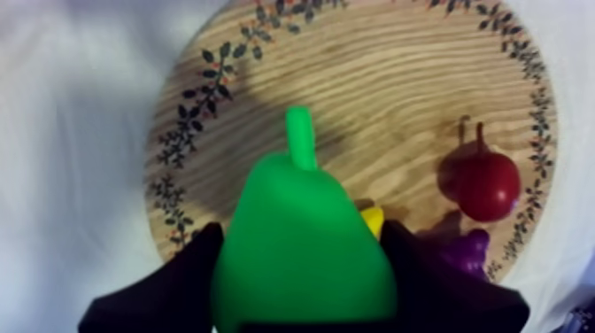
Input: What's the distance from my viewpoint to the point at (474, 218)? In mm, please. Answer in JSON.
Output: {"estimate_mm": 222}
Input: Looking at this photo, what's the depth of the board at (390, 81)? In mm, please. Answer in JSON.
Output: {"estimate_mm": 209}
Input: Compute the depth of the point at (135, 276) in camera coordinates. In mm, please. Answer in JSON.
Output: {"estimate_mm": 242}
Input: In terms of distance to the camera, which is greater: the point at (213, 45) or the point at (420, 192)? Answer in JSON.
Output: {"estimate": "point at (420, 192)"}
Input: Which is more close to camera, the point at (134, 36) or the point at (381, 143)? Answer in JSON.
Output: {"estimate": "point at (134, 36)"}
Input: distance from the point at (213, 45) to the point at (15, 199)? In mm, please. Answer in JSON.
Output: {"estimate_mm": 204}
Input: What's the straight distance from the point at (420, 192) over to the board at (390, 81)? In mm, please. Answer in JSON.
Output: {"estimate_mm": 89}
